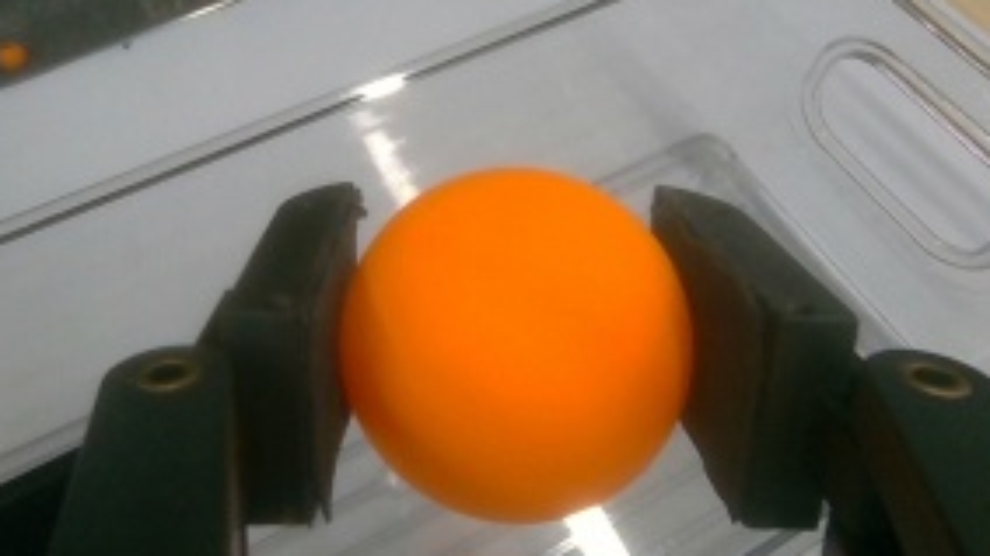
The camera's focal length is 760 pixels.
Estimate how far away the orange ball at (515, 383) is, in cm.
8.5
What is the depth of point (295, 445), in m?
0.070
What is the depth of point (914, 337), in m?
0.193
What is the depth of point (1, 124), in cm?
23.3
